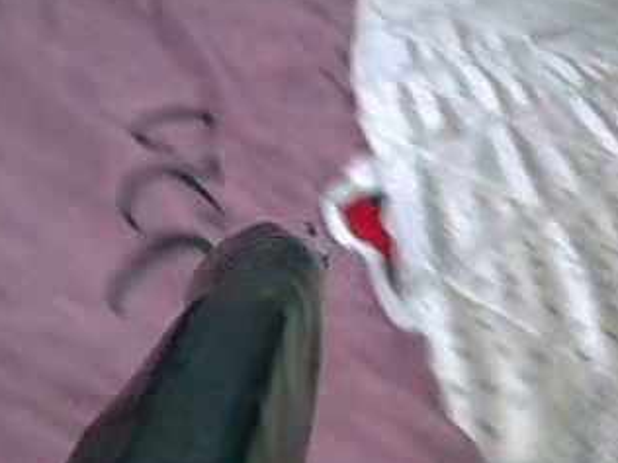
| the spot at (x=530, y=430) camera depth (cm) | 29 |
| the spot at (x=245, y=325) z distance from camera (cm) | 7 |
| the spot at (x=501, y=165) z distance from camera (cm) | 48 |
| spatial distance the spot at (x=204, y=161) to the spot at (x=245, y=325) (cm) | 29 |
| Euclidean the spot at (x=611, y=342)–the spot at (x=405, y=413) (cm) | 14 |
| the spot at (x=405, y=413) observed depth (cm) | 24 |
